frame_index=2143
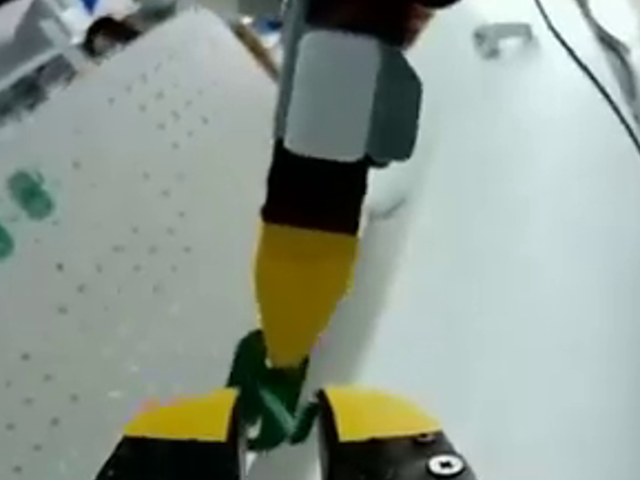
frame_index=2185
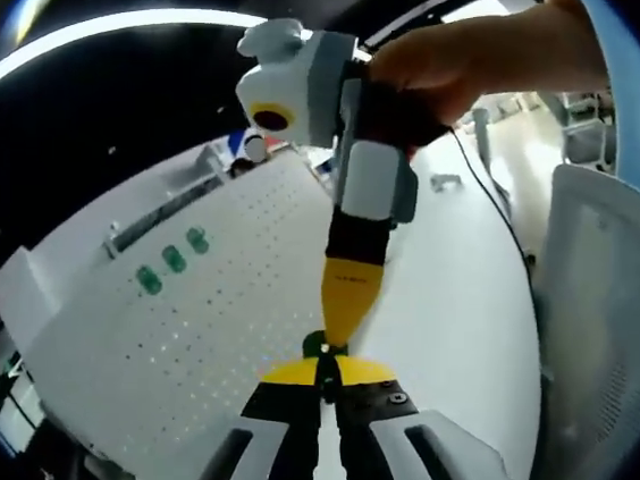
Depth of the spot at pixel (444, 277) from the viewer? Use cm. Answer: About 40.7 cm
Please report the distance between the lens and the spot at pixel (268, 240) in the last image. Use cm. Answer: About 44.9 cm
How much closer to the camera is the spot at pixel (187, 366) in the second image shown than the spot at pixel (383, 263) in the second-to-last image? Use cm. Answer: 27.3 cm
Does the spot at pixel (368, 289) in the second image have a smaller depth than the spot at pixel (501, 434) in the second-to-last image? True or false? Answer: True
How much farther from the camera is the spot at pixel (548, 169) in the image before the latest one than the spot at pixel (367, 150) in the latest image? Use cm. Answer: 36.8 cm
